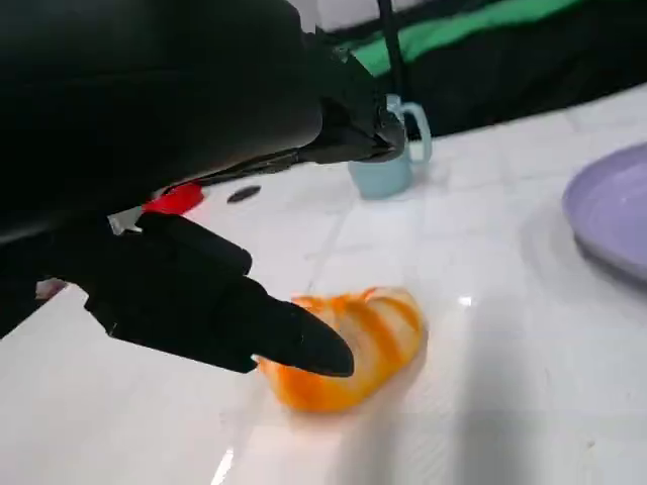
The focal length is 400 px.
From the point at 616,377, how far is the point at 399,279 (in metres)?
0.161

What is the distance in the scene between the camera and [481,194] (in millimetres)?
408

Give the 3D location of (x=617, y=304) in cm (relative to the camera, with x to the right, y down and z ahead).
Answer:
(17.3, 3.6, 23.6)

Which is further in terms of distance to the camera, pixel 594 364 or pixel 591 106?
pixel 591 106

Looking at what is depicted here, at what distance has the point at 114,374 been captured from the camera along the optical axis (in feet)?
1.121

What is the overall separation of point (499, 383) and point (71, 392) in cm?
34.2

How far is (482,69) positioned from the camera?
691 mm

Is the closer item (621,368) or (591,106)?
(621,368)

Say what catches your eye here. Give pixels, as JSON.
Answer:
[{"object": "roll", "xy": [355, 340]}]

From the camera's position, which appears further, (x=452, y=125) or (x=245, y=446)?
(x=452, y=125)

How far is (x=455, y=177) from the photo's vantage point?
0.461 meters

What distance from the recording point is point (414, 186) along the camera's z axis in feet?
1.552

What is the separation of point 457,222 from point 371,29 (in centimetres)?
77.2

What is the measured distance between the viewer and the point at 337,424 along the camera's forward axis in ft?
0.749

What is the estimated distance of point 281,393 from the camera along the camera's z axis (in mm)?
239

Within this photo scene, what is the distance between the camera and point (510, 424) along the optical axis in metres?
0.196

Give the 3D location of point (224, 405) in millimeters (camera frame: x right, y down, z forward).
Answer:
(-71, 111, 272)

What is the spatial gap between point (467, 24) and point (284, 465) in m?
0.800
